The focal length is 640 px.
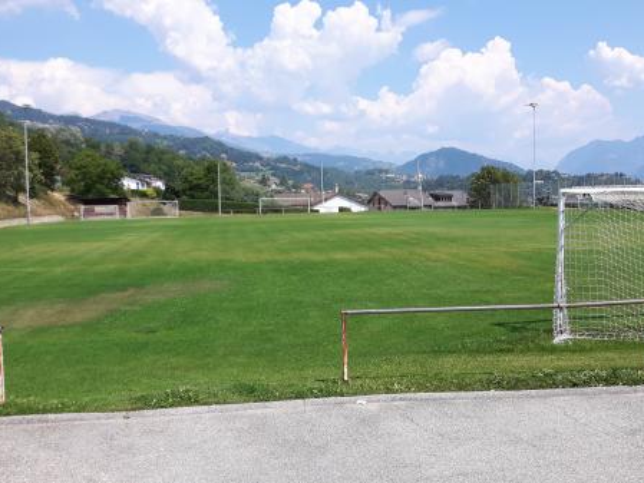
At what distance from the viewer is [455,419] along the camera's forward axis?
21.0ft

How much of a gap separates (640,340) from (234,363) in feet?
22.2

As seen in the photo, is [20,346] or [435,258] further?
[435,258]

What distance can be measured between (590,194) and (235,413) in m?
7.67

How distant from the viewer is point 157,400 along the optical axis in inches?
290

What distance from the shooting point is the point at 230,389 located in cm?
786

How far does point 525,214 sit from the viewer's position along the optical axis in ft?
183

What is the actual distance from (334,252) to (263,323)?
12.1 metres

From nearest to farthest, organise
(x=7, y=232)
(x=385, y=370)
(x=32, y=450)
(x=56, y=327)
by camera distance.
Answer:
(x=32, y=450)
(x=385, y=370)
(x=56, y=327)
(x=7, y=232)

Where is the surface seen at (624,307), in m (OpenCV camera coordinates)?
(6.45, 1.41, 13.68)

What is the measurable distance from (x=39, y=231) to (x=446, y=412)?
47.0 m

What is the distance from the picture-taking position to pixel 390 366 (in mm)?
9599

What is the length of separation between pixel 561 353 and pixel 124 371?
6.96 meters

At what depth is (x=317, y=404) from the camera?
686cm

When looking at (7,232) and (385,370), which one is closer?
(385,370)

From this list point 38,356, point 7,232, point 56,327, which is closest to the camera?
point 38,356

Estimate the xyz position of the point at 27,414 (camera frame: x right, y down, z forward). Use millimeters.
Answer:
(-3140, 1854, 6919)

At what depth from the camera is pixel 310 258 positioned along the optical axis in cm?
2344

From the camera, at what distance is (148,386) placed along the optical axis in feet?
29.9

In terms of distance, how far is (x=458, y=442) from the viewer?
5.84 metres

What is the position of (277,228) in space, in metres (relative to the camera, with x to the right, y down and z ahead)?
(-2.95, -0.85, 42.81)

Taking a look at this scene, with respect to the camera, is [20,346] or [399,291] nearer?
[20,346]

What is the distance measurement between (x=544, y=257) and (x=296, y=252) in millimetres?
9392
